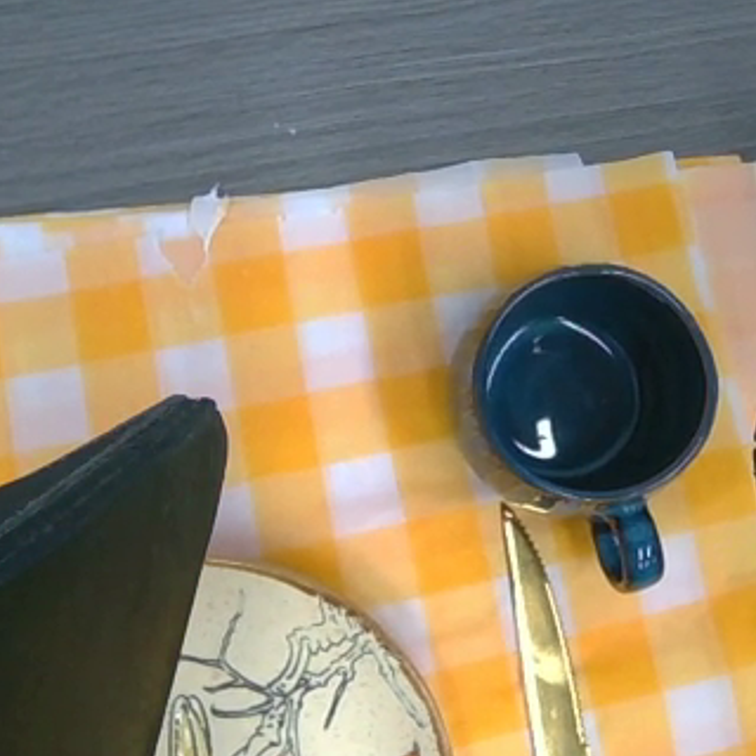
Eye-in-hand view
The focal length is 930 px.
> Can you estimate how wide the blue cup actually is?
About 7.4 cm.
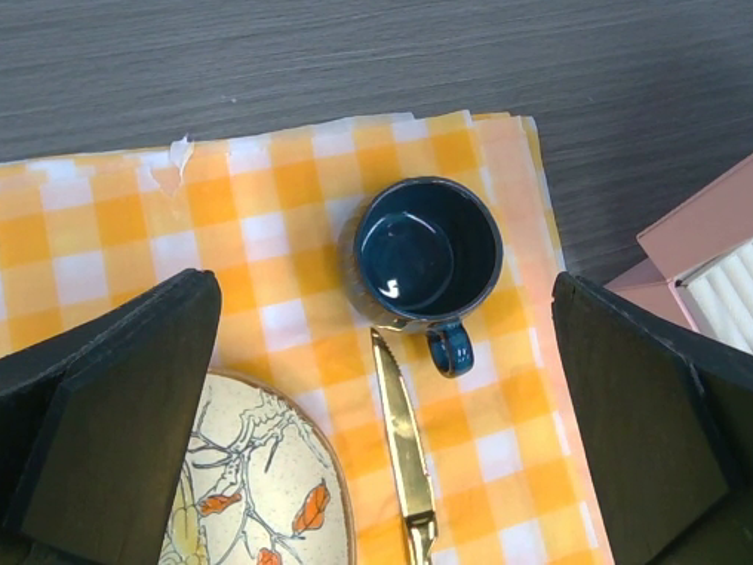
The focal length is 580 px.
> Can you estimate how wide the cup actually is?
About 7.6 cm.
